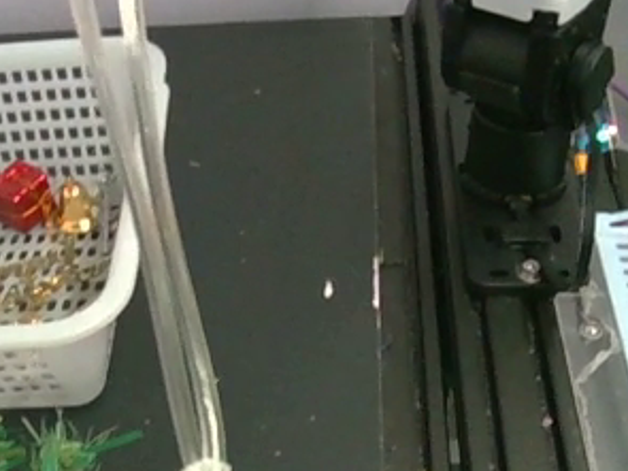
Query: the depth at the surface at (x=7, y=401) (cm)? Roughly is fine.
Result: The surface at (x=7, y=401) sits about 44 centimeters away.
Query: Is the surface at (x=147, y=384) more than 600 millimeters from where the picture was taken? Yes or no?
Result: No
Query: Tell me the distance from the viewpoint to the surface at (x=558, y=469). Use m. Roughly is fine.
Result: About 0.44 meters.
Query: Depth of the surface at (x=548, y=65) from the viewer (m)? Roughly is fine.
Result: It's about 0.46 meters away.
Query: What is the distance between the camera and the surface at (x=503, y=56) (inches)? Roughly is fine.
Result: 19 inches.
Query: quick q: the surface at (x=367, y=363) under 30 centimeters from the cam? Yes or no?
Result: No
